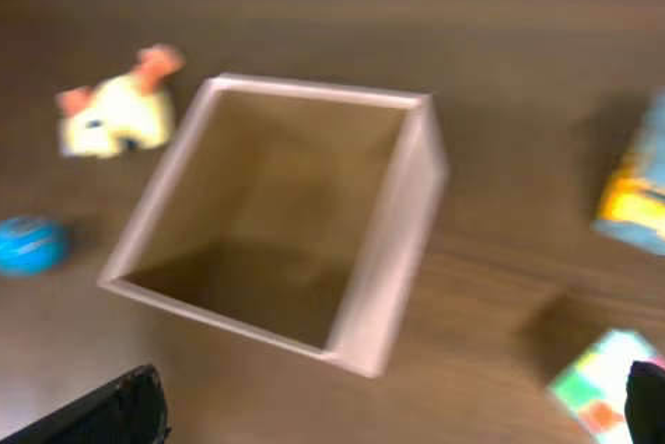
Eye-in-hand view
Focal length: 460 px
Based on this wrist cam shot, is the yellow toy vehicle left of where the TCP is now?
nope
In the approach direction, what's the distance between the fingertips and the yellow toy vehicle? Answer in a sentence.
Looking down the gripper's axis, the fingertips are behind the yellow toy vehicle by 8 inches.
